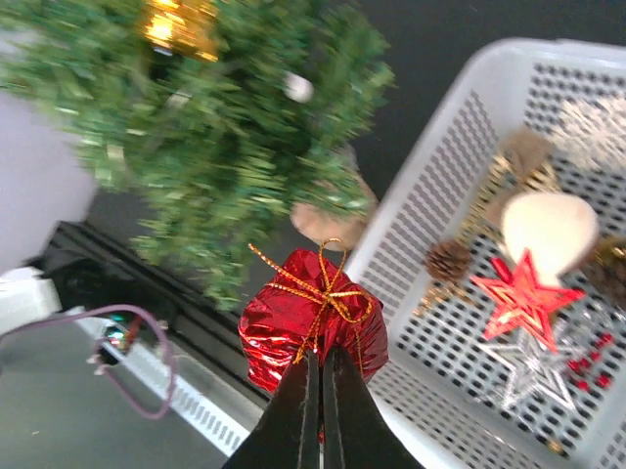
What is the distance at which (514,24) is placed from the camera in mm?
459

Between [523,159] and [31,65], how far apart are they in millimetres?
407

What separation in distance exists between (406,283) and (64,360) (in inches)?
23.50

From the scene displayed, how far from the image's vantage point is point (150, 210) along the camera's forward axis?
66.6 cm

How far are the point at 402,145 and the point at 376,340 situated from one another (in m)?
0.407

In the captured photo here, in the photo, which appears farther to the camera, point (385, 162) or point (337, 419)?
point (385, 162)

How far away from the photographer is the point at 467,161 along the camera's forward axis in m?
0.390

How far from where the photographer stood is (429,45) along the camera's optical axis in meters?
0.504

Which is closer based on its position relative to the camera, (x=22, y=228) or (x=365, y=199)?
(x=365, y=199)

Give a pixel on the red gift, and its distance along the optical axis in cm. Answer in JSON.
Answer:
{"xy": [311, 317], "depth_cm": 9.7}

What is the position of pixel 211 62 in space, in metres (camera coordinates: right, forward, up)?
(-0.051, 0.200, 0.091)

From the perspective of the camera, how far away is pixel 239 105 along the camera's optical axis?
0.211 m

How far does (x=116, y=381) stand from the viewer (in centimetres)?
57.4

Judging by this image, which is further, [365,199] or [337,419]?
[365,199]

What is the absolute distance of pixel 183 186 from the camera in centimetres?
20.7

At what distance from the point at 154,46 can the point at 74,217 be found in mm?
736

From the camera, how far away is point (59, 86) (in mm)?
185

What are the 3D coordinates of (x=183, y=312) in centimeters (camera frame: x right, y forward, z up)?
(-18.6, 56.4, -11.3)
